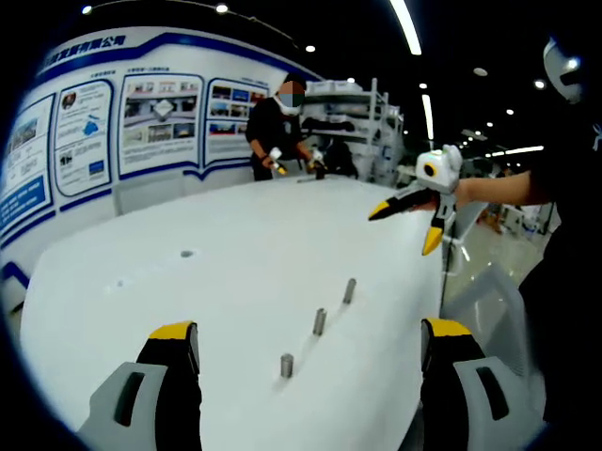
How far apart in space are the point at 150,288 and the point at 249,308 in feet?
0.779

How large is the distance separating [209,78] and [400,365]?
8.628 feet

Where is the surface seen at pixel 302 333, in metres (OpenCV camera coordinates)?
(-0.006, 0.171, 0.300)

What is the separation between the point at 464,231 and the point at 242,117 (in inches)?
101.69

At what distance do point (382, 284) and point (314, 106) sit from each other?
345.5 cm

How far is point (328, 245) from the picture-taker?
0.584 meters

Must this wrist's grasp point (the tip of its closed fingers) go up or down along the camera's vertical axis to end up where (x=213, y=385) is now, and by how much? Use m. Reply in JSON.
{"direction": "down", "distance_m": 0.154}

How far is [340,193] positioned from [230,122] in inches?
70.62

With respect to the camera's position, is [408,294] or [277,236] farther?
[277,236]

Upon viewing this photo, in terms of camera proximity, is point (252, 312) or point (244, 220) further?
point (244, 220)

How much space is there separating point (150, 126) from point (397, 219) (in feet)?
7.240

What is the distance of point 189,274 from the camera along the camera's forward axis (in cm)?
39.4

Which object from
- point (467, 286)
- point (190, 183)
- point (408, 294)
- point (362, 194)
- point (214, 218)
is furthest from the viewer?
point (190, 183)

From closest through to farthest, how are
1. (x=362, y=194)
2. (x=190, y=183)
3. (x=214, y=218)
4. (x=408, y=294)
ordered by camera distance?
1. (x=408, y=294)
2. (x=214, y=218)
3. (x=362, y=194)
4. (x=190, y=183)

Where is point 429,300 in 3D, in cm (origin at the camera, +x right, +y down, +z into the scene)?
(28.3, 16.1, 37.6)

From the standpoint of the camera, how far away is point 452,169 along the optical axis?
261mm

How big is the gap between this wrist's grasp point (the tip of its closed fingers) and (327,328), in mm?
229

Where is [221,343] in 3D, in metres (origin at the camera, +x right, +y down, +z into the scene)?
(-0.134, 0.179, 0.258)

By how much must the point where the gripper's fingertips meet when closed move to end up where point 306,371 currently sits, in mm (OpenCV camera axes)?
(-4, 144, 118)

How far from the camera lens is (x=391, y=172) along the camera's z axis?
127.86 inches

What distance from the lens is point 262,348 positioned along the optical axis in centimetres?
26.5

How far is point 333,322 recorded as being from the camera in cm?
32.5

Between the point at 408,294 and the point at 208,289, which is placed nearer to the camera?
the point at 208,289

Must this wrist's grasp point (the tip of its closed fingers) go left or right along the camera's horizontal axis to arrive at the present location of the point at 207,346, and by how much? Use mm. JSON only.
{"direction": "left", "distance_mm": 158}

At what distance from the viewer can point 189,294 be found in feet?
1.115

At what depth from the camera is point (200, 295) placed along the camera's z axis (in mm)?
344

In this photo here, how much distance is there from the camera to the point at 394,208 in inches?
13.44
